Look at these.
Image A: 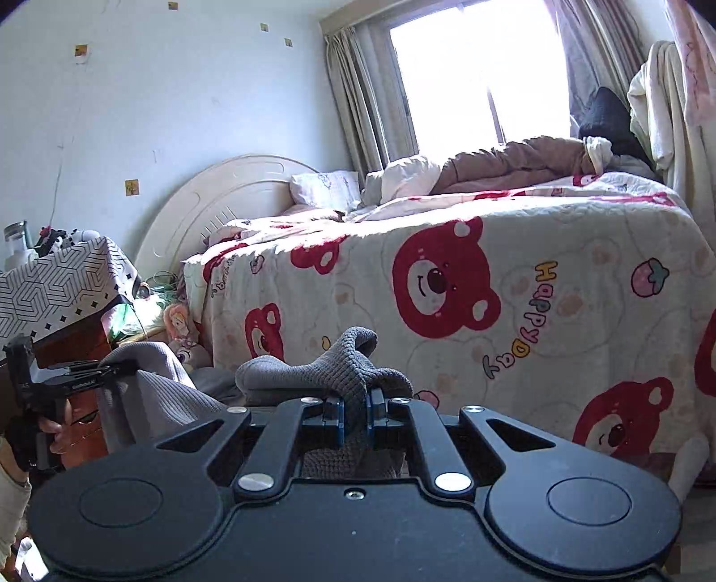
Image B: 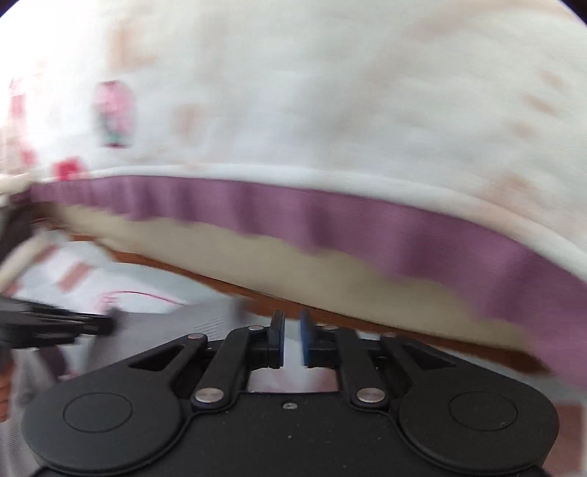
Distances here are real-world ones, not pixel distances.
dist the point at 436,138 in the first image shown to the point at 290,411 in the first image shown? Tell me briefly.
approx 102.7 inches

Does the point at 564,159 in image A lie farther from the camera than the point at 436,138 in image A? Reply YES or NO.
NO

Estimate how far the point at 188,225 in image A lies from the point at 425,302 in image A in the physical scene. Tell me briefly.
They're about 53.6 inches apart.

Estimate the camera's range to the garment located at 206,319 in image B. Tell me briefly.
The depth is 9.3 inches.

